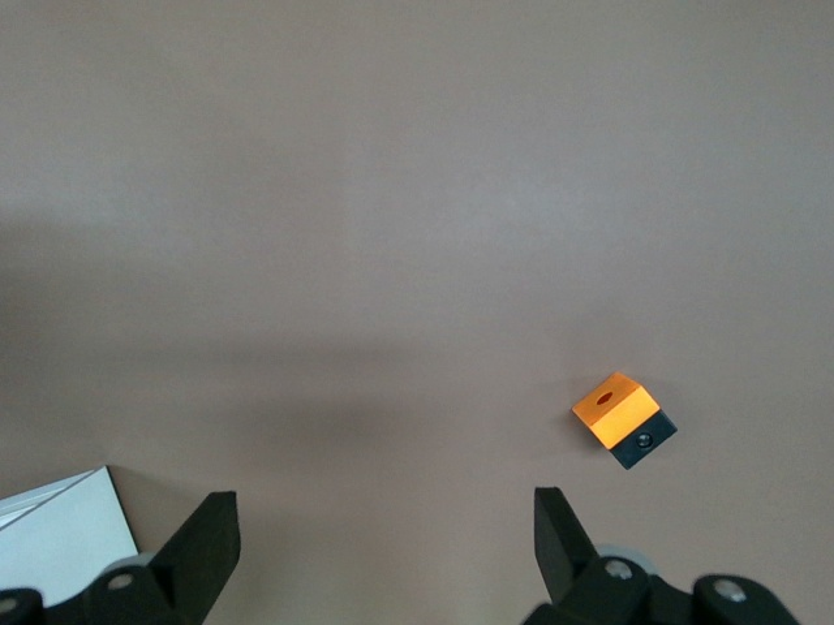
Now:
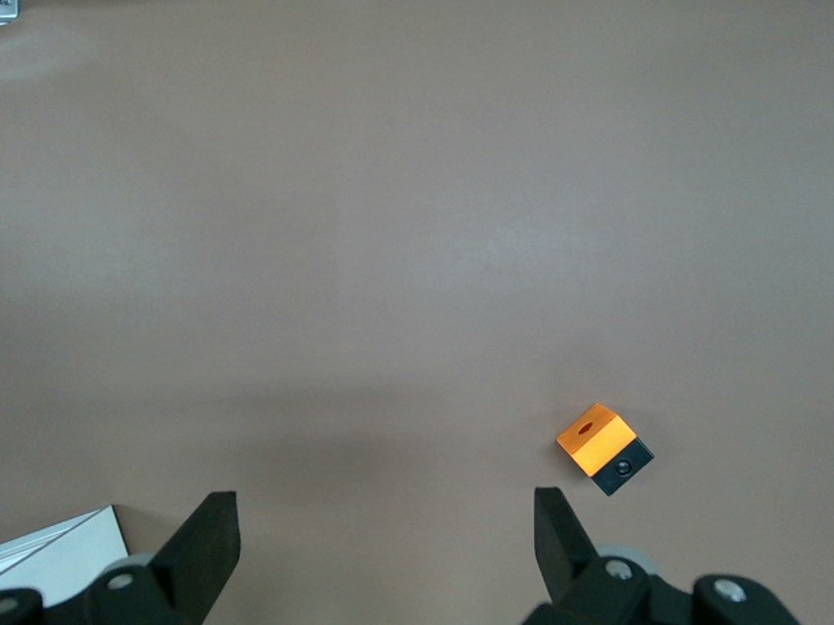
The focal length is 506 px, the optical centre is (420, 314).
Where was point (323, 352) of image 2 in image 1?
[328, 311]
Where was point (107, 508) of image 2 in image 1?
[101, 469]
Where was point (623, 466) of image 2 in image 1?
[644, 439]
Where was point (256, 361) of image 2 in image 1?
[255, 319]
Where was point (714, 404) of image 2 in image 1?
[742, 376]
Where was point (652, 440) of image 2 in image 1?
[676, 413]
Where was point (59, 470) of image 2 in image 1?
[51, 429]
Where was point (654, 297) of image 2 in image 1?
[685, 260]
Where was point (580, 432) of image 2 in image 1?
[599, 403]
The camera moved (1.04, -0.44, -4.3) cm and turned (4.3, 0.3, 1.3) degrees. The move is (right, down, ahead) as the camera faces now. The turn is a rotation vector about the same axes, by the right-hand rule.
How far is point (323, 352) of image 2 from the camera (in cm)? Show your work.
In image 1: (328, 311)
Lens distortion: small
Without the rotation = (328, 311) rotated by (-4.3, -0.3, -1.3) degrees = (325, 351)
Disparity in x = 325 - 323 = 2 px, too small to triangulate
Depth ≈ 64.9 cm
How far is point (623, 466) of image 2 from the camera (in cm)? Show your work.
In image 1: (644, 439)
Lens distortion: small
Without the rotation = (644, 439) rotated by (-4.3, -0.3, -1.3) degrees = (649, 475)
Disparity in x = 649 - 623 = 26 px
Pixels from centre = 649 - 420 = 229 px
Depth = (focal length · move right - pixels from centre · move ahead) / disparity = (506 · 1.04 - 229 · (-4.3)) / 26 = (526.24 - (-984.7)) / 26 = 1510.94 / 26 = 58.1 cm
